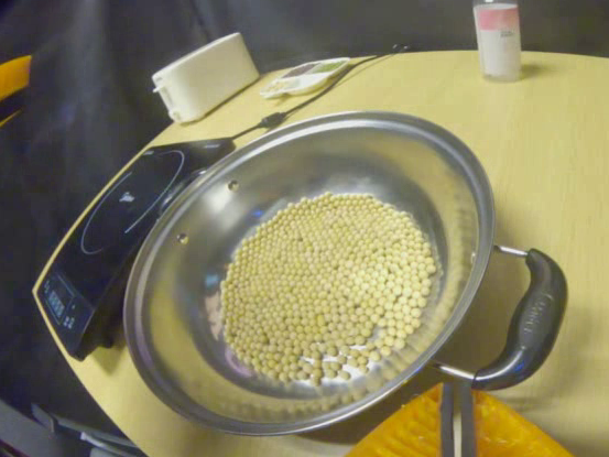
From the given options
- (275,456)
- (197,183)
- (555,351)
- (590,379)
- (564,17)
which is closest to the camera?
(590,379)

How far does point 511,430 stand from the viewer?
0.083 meters

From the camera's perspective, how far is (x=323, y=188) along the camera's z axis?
32.3 centimetres

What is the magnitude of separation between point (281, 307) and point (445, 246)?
5.24 inches

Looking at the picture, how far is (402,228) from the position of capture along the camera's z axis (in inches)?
10.17

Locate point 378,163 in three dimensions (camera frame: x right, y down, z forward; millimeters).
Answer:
(59, -61, 283)

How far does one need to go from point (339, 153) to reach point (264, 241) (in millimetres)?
109

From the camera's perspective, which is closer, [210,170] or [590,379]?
[590,379]

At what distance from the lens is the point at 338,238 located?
0.931ft

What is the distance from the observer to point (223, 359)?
9.73 inches

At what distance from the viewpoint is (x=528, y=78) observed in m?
0.389

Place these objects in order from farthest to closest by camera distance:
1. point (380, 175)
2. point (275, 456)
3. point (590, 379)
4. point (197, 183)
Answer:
1. point (197, 183)
2. point (380, 175)
3. point (275, 456)
4. point (590, 379)

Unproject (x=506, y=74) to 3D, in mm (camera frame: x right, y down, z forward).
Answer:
(253, -254, 389)

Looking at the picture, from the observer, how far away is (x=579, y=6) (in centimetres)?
34.1

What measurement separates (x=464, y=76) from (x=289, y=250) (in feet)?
1.313

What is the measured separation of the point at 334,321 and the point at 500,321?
11.2cm

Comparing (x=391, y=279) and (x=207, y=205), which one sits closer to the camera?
(x=391, y=279)

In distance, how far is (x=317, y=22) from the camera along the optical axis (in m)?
0.686

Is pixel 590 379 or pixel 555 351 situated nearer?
pixel 590 379

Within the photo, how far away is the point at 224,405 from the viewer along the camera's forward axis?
0.623 feet

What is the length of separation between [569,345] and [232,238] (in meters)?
0.293

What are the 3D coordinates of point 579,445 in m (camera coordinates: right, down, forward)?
(0.133, 0.139, 0.113)

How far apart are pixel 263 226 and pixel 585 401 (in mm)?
298
